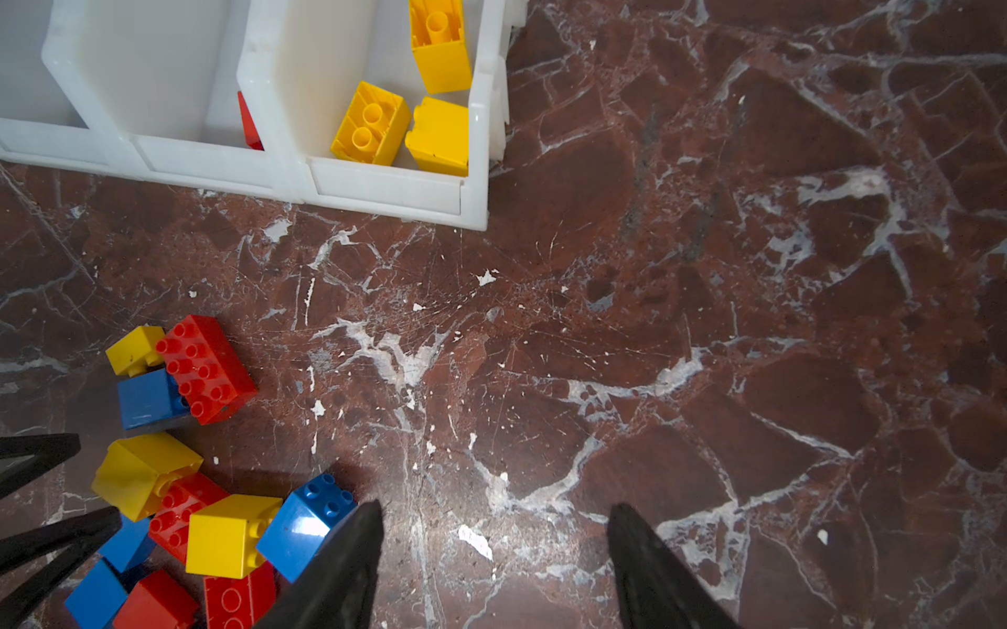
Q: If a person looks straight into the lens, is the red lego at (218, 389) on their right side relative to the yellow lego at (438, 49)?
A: yes
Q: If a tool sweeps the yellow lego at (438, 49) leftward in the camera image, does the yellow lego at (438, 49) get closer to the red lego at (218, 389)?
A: yes
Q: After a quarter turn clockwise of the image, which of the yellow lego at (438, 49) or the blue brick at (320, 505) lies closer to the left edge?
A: the blue brick
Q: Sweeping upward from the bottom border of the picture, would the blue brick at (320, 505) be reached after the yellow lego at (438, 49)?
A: no
